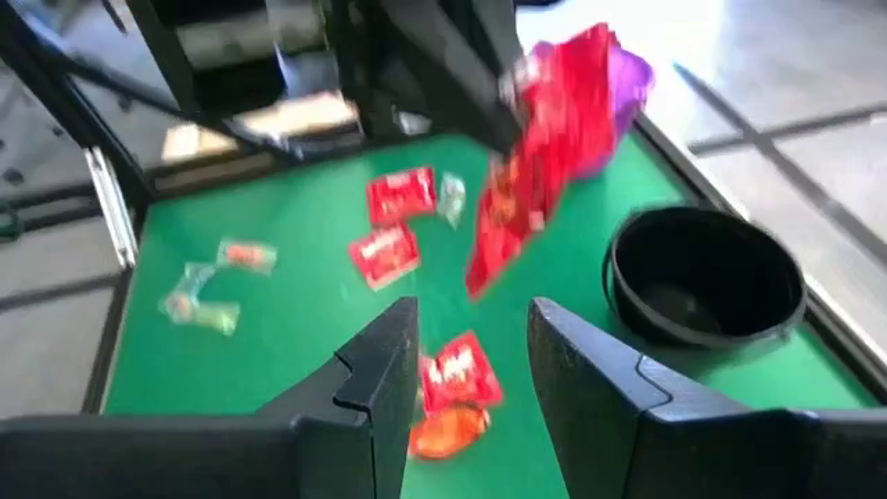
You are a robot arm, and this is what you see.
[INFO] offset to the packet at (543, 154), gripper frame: Right: 2 centimeters, then up: 4 centimeters, then forward: 3 centimeters.
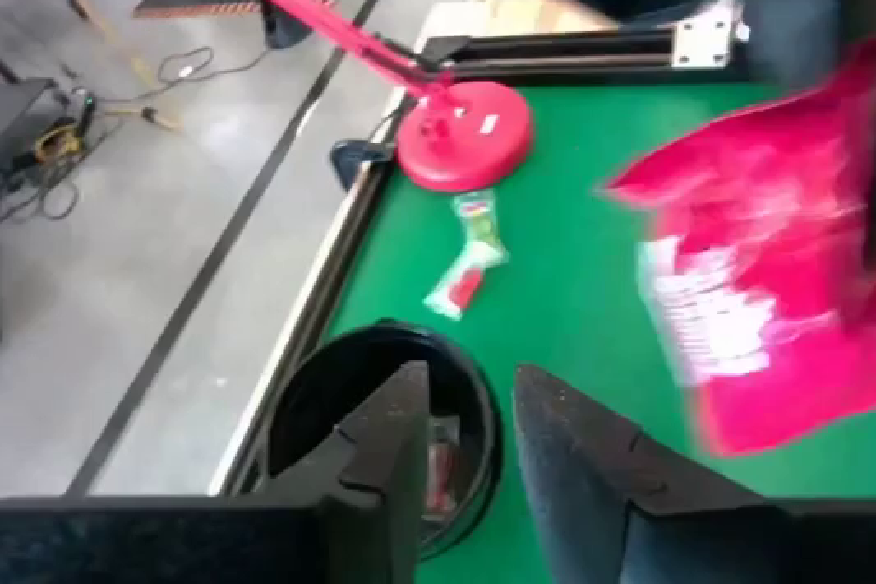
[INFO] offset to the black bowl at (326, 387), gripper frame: Left: 8 centimeters, then down: 14 centimeters, then forward: 24 centimeters.
